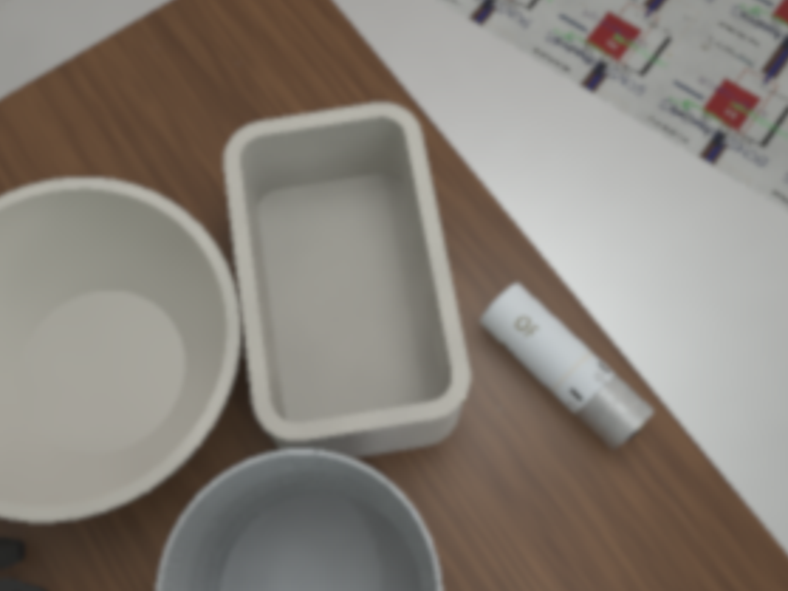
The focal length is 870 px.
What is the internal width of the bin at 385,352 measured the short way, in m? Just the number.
0.062
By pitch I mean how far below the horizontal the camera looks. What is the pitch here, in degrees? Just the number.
70
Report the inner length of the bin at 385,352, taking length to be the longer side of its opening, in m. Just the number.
0.110
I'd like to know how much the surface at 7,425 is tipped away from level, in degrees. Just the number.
51
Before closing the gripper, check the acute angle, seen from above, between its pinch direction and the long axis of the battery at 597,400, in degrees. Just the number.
49
